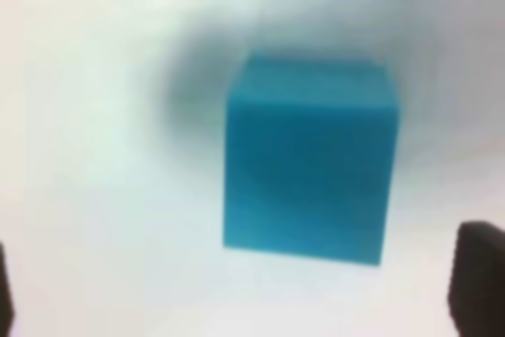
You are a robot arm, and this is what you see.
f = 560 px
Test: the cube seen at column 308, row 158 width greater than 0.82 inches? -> Yes.
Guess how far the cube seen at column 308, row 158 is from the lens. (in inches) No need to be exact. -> ~5 inches.
